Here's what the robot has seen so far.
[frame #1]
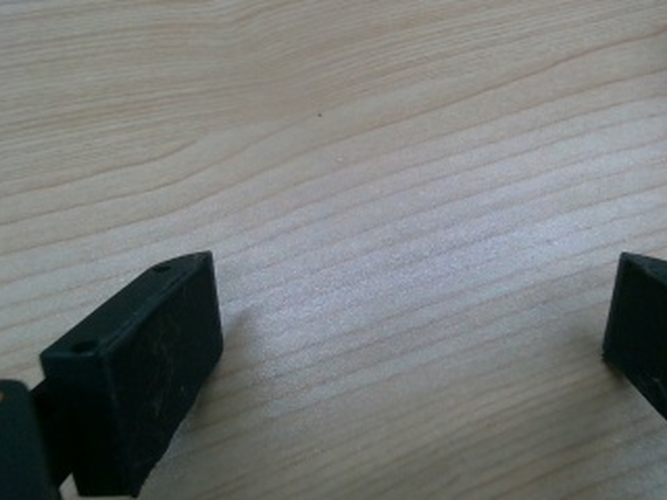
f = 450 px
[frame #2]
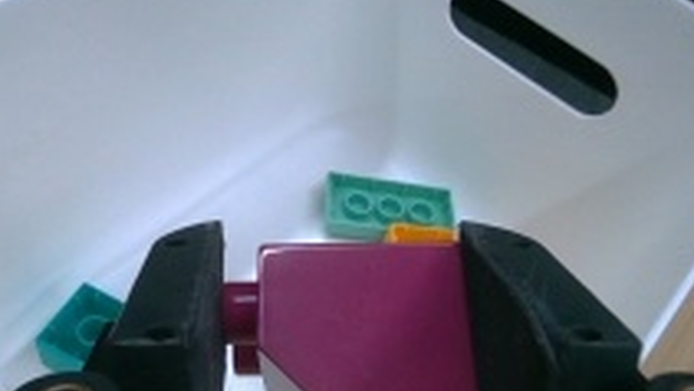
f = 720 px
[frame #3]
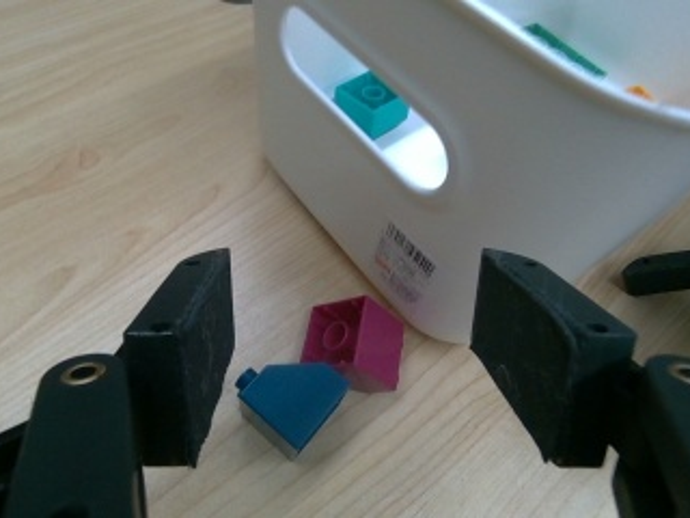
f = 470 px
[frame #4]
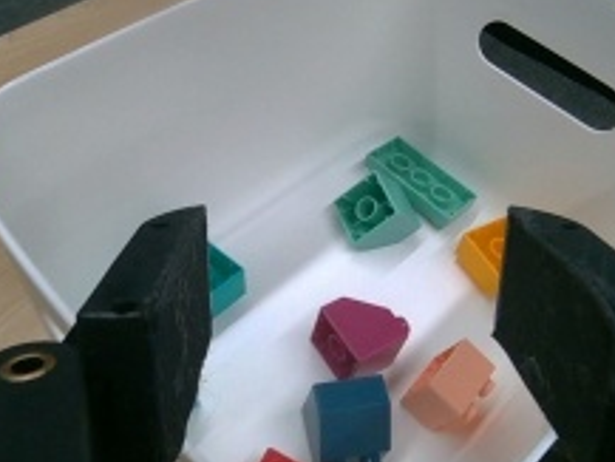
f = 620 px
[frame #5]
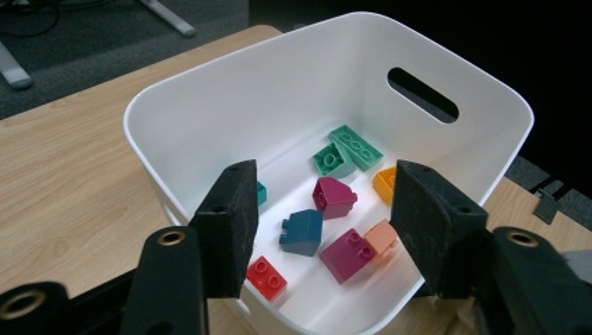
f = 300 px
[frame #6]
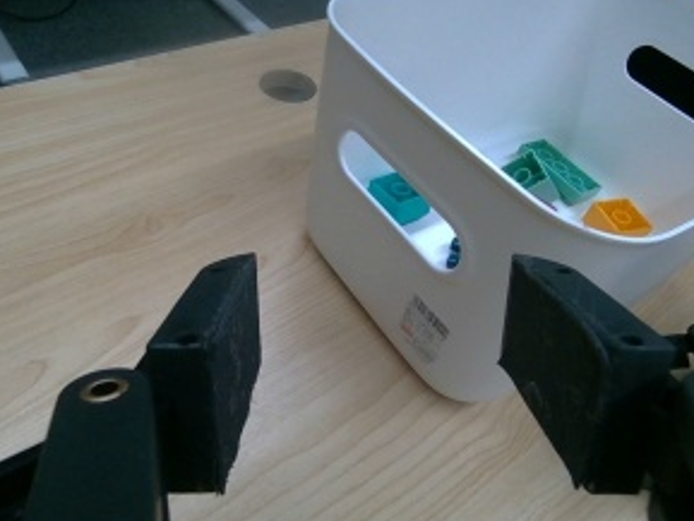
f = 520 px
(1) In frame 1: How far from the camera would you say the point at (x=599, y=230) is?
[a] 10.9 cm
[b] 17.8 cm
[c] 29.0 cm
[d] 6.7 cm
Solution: [a]
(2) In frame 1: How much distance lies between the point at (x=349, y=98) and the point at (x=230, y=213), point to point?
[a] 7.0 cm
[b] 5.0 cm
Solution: [b]
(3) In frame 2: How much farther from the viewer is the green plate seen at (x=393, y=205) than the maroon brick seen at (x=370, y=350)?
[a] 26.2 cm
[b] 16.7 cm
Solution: [a]
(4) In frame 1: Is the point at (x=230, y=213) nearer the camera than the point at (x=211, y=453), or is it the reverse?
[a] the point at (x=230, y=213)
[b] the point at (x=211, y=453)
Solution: [b]
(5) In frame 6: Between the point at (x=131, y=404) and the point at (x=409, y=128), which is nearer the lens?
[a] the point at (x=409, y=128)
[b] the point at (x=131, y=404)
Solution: [b]
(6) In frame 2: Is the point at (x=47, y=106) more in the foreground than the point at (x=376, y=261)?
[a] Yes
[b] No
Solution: [b]
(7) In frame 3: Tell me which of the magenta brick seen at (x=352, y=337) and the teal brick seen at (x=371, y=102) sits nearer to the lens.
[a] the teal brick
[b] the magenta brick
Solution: [b]
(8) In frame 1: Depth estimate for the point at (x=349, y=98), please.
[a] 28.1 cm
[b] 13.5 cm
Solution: [b]
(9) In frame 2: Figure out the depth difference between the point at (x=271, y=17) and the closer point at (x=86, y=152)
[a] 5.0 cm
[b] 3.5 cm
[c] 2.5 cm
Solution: [a]
